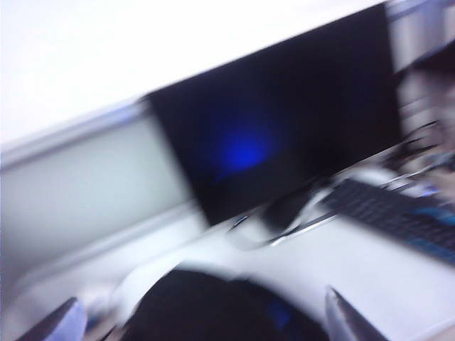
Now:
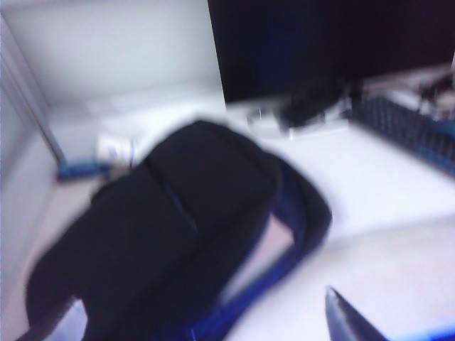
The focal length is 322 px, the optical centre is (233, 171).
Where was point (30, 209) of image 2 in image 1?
out of view
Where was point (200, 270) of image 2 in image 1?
out of view
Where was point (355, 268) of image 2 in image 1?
out of view
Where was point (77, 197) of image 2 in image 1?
out of view
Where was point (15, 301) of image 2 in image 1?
out of view
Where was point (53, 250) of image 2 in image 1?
out of view
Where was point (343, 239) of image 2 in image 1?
out of view
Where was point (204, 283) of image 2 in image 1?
out of view
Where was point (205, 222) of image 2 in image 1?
out of view
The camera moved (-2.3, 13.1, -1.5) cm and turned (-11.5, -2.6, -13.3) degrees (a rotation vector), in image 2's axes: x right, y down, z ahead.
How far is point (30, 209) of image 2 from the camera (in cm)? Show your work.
Match in image 1: out of view, so can't triangulate
Depth ≈ 68.0 cm
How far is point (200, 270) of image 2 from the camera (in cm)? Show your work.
Match in image 1: out of view, so can't triangulate
Depth ≈ 37.8 cm
